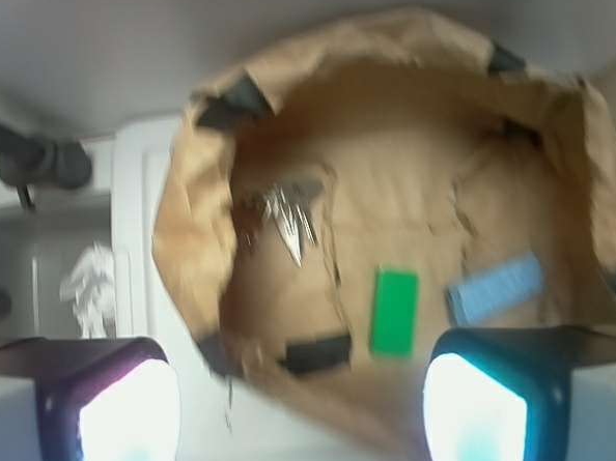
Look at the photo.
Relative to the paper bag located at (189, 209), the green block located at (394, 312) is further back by 9 centimeters.
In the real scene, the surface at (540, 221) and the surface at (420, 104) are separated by 13 centimeters, point to point.
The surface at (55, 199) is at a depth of 28 centimeters.
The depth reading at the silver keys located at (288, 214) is 26 centimeters.
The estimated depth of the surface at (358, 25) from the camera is 18 centimeters.
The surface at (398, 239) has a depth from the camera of 26 centimeters.
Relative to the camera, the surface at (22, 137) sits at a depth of 22 centimeters.
